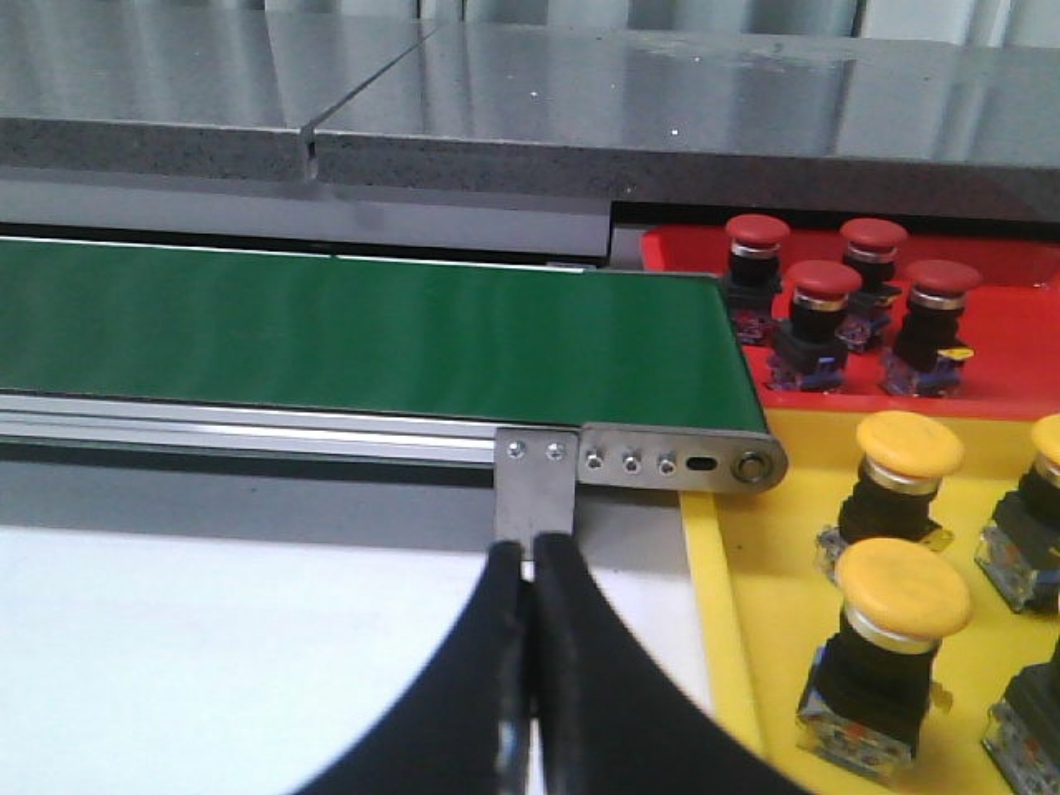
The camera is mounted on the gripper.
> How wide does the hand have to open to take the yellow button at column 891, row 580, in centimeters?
About 4cm.
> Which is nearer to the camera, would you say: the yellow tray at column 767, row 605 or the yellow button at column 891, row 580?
That's the yellow button.
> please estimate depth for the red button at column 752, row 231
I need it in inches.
The camera is 19in from the red button at column 752, row 231.
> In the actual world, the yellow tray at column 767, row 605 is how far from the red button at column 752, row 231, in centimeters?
About 24cm apart.
